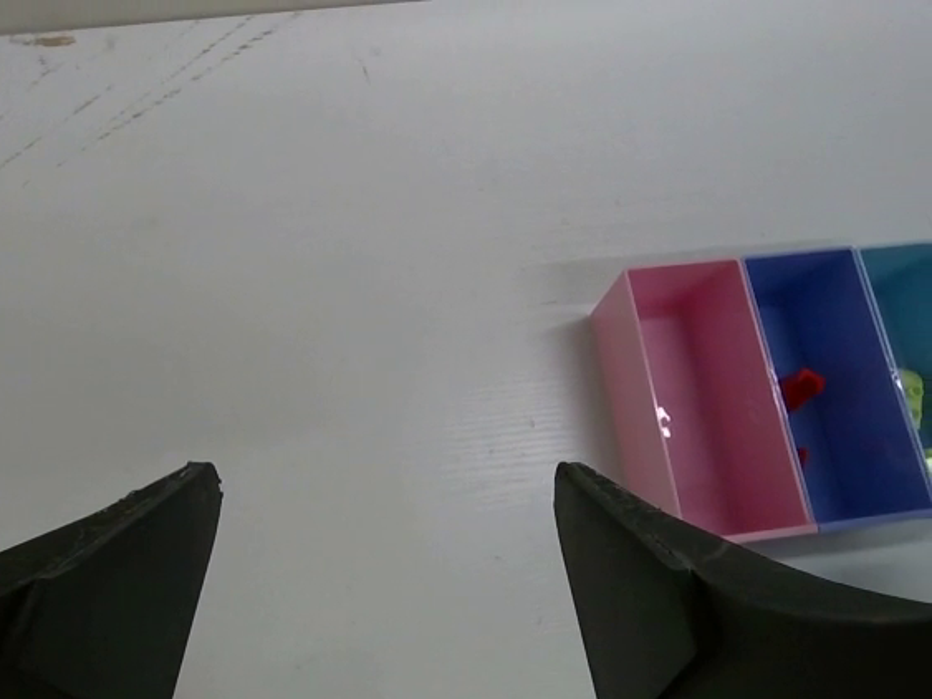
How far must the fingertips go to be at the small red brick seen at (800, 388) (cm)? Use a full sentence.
The gap between the jaw tips and the small red brick seen at (800, 388) is about 37.7cm.
